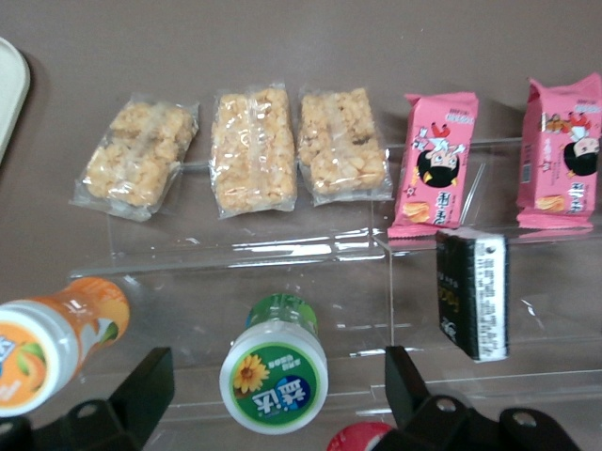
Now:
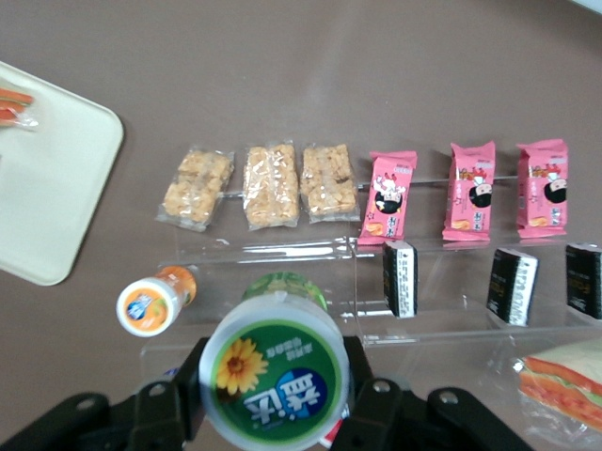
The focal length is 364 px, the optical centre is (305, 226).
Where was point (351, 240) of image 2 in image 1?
[375, 231]
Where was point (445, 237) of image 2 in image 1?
[522, 224]
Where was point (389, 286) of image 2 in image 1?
[459, 304]
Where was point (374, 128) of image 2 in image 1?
[405, 67]
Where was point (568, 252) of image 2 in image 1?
out of view
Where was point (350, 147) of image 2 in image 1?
[370, 93]
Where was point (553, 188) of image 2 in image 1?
out of view
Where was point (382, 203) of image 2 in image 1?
[428, 170]
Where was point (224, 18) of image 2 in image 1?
out of view
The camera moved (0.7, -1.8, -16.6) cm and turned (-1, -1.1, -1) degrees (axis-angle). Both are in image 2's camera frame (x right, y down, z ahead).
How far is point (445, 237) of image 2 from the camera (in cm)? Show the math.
Match in image 1: (522, 224)
Lens distortion: small
Without the rotation = (522, 224) rotated by (1, 1.1, 1) degrees = (532, 221)
Shift in x = 532 − 445 = 87 px
Pixels from centre = 532 − 305 = 227 px
Depth = (focal length × move right − pixels from centre × move ahead) ÷ shift = (364 × 0.7 − 227 × (-16.6)) ÷ 87 = (254.8 − (-3768.2)) ÷ 87 = 4023 ÷ 87 = 46.2 cm
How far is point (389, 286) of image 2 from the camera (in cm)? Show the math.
Match in image 1: (459, 304)
Lens distortion: small
Without the rotation = (459, 304) rotated by (1, 1.1, 1) degrees = (465, 301)
Shift in x = 465 − 389 = 76 px
Pixels from centre = 465 − 305 = 160 px
Depth = (focal length × move right − pixels from centre × move ahead) ÷ shift = (364 × 0.7 − 160 × (-16.6)) ÷ 76 = (254.8 − (-2656)) ÷ 76 = 2910.8 ÷ 76 = 38.3 cm
